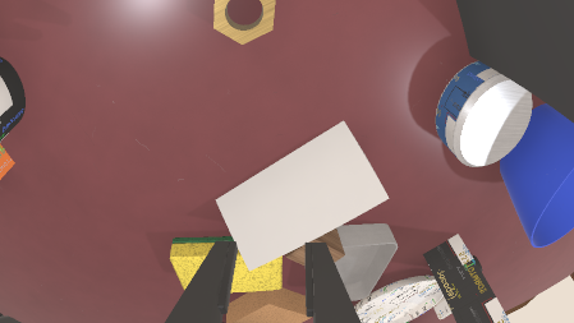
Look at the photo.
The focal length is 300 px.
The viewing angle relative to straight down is 37°.
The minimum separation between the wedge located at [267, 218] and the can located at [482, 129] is 6 cm.
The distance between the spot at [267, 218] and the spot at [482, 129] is 17 cm.
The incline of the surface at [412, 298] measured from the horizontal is 1°.
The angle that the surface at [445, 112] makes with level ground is 90°.
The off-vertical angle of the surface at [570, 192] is 14°.
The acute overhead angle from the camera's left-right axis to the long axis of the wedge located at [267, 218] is 34°.
